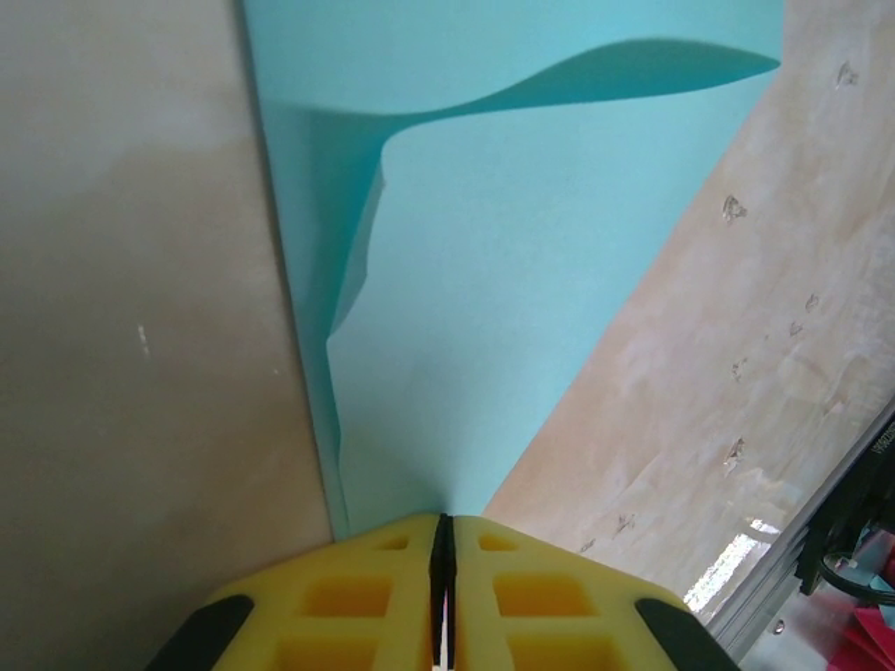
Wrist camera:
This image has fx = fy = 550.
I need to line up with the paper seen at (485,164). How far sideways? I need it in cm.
0.5cm to the right
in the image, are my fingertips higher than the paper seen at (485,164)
no
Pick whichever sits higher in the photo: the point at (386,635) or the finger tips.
the finger tips
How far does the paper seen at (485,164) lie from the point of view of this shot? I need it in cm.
about 7.0cm
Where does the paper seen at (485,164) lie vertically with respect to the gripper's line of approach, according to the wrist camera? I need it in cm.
6.1cm up
